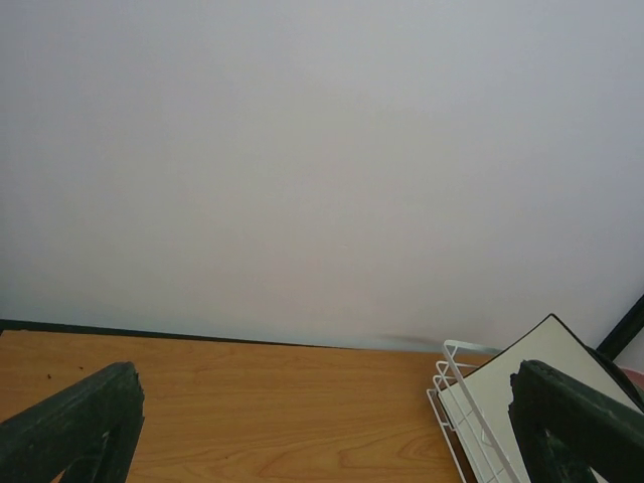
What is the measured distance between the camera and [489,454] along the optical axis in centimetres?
51.2

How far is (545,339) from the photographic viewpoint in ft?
1.765

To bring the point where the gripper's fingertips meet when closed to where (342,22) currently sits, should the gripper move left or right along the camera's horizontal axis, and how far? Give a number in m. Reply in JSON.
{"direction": "right", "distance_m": 0.025}

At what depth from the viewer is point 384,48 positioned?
1.516ft

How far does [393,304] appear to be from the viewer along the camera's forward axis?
0.686 m

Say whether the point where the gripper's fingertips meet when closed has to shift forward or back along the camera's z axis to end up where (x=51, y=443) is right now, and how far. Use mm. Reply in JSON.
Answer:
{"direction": "back", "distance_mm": 30}

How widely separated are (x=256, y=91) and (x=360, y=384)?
1.505 ft

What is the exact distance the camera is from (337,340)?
701 mm

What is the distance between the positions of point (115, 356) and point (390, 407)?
1.328 feet

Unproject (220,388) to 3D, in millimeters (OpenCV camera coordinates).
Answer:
(-133, 198, 532)

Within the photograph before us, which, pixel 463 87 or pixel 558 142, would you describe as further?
pixel 558 142

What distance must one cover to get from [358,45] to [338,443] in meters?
0.499

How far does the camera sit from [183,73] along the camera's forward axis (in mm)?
430

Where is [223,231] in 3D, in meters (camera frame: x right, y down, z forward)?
(-0.130, -0.015, 0.540)

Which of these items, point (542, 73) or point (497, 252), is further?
point (497, 252)

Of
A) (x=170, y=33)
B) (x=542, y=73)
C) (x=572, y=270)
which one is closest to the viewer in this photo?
(x=170, y=33)

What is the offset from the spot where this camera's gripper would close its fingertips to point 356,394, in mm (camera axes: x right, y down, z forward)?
(57, 199, 509)

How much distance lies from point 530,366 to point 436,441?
22.45 inches

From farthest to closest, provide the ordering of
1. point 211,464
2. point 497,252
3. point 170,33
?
point 497,252 > point 211,464 > point 170,33

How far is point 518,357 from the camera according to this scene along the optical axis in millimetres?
555

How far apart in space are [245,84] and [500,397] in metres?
0.530

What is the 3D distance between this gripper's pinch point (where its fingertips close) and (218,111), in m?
0.426

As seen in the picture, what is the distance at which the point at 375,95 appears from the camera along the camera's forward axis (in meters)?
0.489

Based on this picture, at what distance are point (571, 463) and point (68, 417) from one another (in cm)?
9.6

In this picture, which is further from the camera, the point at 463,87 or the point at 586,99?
the point at 586,99

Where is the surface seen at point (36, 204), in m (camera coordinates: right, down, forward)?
(-0.338, -0.045, 0.467)

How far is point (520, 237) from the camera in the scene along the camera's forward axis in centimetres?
67.5
